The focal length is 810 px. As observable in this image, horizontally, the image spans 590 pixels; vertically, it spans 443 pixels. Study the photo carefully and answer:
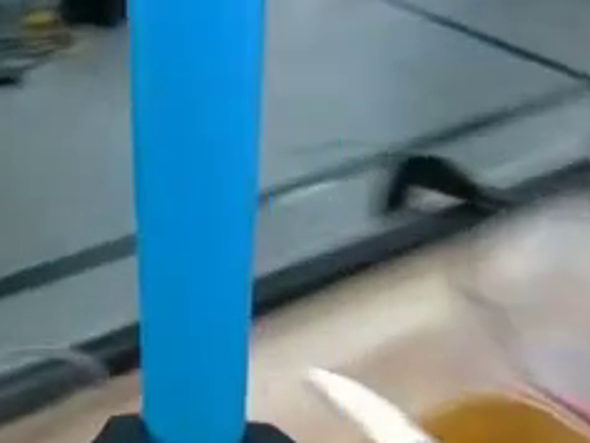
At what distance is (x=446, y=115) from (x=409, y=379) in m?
2.407

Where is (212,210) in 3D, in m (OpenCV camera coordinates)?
(-0.009, -0.001, 0.084)

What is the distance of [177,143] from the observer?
0.269 ft

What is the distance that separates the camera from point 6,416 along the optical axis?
15.40 inches

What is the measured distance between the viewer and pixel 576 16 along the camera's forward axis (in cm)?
369.5

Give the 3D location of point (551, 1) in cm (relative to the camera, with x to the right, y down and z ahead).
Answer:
(104.2, -91.5, 384.1)

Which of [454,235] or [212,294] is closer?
[212,294]

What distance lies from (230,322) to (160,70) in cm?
2.7

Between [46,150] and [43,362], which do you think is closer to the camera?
[43,362]

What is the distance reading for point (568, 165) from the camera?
2.193 feet

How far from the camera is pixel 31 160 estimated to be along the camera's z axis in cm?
227.2

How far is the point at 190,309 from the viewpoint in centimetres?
8.6

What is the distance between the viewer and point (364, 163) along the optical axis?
8.160ft

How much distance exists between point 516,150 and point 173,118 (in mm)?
2674

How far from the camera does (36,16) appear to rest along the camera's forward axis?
308.2 centimetres

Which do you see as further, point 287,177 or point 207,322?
point 287,177

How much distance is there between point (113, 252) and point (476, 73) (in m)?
1.677

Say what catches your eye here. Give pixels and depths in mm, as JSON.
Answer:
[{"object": "blue handle", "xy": [200, 155], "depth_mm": 82}]
